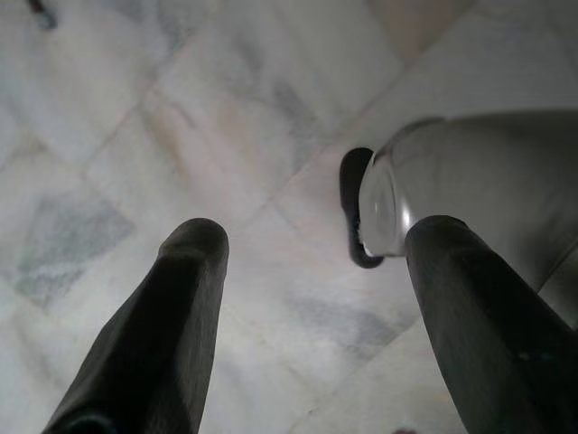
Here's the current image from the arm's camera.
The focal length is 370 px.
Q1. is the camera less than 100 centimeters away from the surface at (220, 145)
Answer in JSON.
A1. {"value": true}

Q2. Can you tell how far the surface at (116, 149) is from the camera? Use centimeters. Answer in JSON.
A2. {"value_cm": 60.2}

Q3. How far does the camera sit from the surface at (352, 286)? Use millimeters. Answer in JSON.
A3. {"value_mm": 603}

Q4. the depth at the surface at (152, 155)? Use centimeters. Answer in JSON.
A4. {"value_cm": 59.9}

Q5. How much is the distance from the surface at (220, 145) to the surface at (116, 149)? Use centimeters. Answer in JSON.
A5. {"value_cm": 17.5}

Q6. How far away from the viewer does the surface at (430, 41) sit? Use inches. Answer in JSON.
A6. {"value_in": 22.4}

